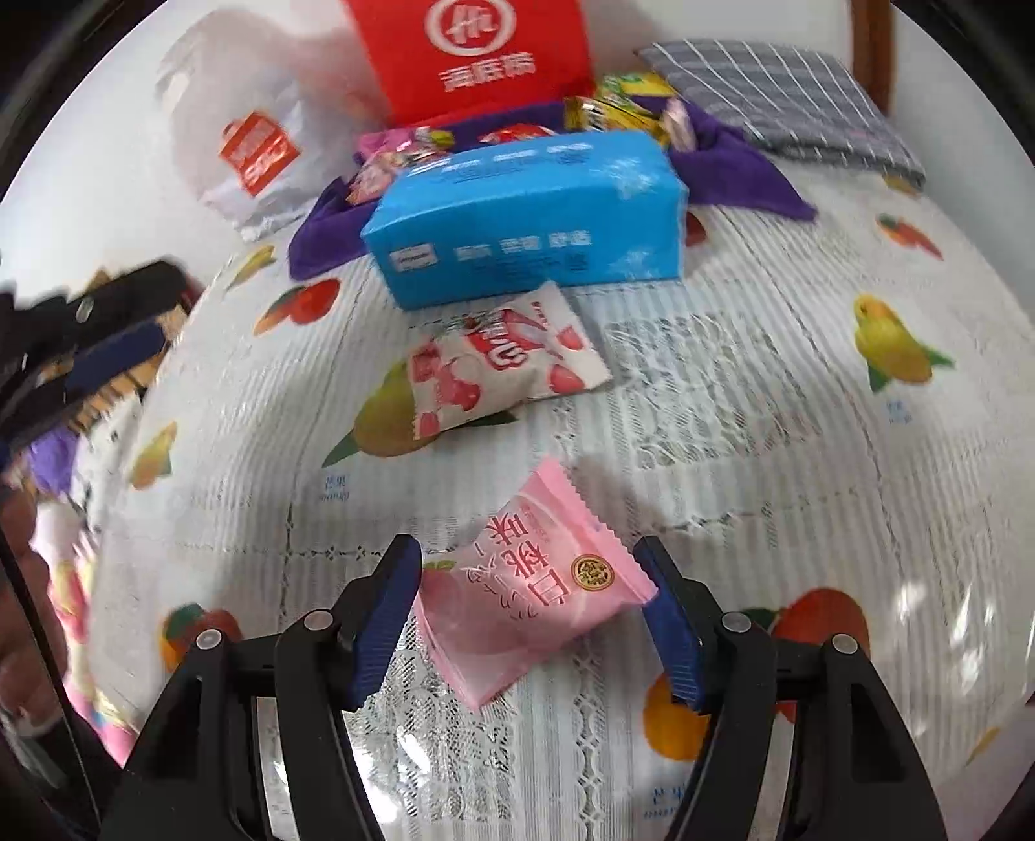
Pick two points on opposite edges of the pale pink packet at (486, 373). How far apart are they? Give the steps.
Actual size ≈ 7.5 cm
Opposite edges: (415, 406), (583, 329)
Size in the image = √((583 - 415)² + (406 - 329)²) = 185 px
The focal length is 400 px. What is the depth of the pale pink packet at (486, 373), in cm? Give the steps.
Depth = focal length · actual size / size in the image = 400 · 7.5 / 185 = 16.2 cm
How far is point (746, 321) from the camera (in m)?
0.160
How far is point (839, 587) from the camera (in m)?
0.097
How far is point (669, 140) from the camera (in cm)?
23.1
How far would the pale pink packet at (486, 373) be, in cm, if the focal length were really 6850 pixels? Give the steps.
Depth = focal length · actual size / size in the image = 6850 · 7.5 / 185 = 277.7 cm
